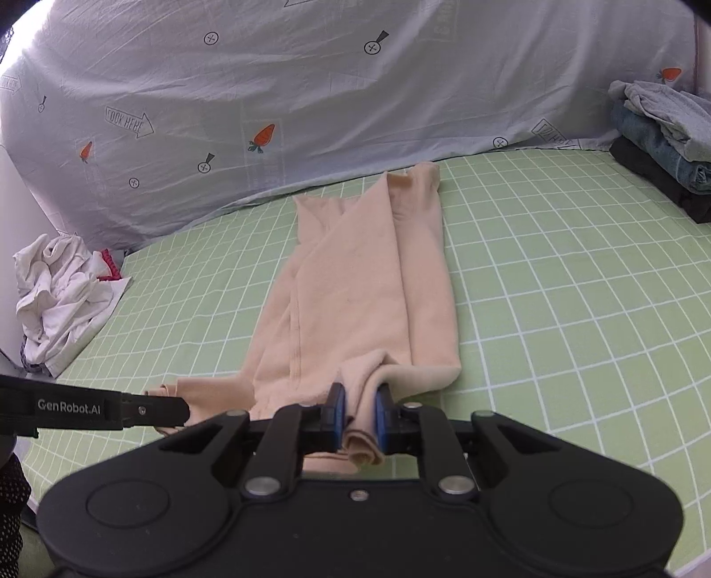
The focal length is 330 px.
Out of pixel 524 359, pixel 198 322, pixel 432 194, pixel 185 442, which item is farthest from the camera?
pixel 432 194

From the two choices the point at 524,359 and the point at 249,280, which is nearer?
the point at 524,359

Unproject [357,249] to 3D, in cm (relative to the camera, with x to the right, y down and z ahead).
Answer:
(-0.7, -6.8, 37.5)

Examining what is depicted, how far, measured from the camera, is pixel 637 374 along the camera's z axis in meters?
0.20

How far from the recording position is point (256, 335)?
343mm

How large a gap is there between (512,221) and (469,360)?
0.710 ft

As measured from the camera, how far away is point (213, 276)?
0.47 m

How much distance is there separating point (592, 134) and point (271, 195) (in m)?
0.66

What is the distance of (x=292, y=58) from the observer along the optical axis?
0.45m

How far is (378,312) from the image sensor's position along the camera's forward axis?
1.030ft

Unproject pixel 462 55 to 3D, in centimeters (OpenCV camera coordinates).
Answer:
(17.4, -44.6, 44.0)

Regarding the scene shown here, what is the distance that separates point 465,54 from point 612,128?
1.081ft

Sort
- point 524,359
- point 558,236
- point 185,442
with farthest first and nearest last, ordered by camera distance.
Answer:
point 558,236 > point 524,359 > point 185,442

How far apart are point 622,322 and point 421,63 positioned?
20.29 inches

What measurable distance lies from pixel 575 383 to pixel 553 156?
0.47 meters

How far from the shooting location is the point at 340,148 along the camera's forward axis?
0.59 metres

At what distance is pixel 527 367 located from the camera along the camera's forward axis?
0.797 feet

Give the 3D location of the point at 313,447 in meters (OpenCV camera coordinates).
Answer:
(-0.015, 0.041, 0.090)

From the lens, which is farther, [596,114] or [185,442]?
[596,114]

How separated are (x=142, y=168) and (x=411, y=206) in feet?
1.94

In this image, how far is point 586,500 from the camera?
43 mm

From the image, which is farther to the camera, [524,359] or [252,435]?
[524,359]

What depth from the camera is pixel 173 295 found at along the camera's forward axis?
47.4 centimetres
